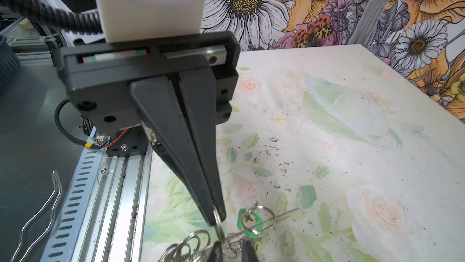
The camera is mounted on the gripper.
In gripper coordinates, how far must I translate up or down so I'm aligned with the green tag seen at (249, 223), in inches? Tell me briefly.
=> It's 5.1 inches down in the gripper's frame.
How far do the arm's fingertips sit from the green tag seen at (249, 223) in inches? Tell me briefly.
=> The gap is 7.3 inches.
